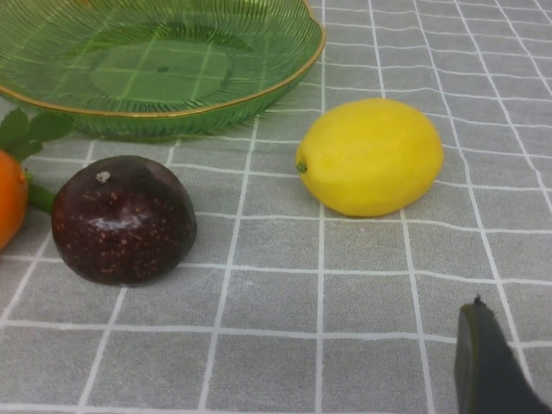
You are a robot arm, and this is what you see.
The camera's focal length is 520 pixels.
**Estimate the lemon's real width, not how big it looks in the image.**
About 8.0 cm.

